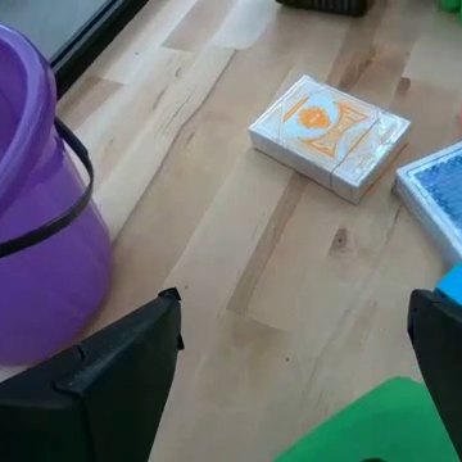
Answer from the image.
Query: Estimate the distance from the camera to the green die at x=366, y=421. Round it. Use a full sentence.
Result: The green die at x=366, y=421 has a depth from the camera of 5 inches.
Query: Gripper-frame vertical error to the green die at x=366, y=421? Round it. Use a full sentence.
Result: In the wrist view, the vertical jog that puts the tool tip in line with the green die at x=366, y=421 is 2 inches down.
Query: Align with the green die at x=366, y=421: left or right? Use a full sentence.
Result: Horizontally, the green die at x=366, y=421 is offset from the gripper to the right.
